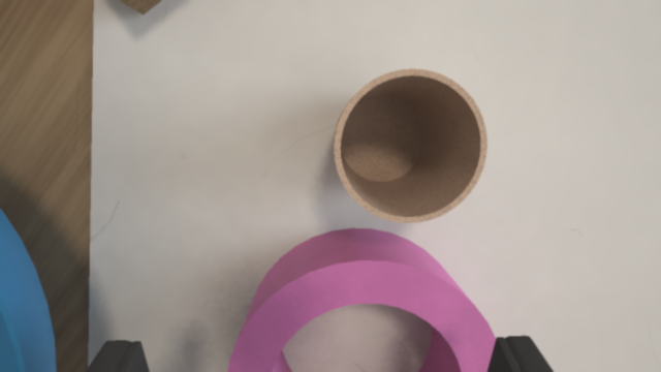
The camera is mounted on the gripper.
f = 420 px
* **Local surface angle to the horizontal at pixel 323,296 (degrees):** 0
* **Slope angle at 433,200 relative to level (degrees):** 89
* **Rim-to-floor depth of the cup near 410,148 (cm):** 6.2
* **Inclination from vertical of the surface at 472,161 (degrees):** 1
